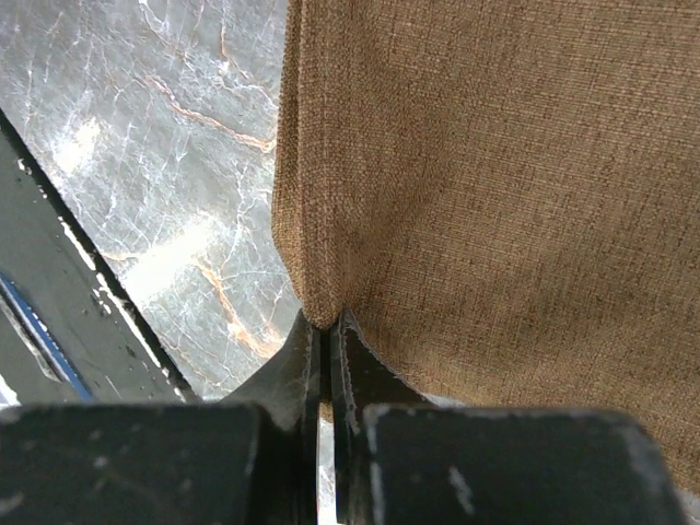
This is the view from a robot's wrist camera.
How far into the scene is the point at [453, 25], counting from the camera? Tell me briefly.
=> 0.137 m from the camera.
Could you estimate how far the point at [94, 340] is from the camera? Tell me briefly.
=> Looks like 0.237 m.
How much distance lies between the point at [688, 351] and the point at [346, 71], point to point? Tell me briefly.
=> Estimated: 0.124 m.
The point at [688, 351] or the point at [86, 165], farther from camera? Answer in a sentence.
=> The point at [86, 165] is the more distant one.
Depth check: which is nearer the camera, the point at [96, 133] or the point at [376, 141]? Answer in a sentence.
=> The point at [376, 141] is in front.
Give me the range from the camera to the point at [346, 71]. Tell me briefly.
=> Maybe 0.122 m.
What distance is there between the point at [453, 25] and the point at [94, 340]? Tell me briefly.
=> Straight line: 0.218 m.
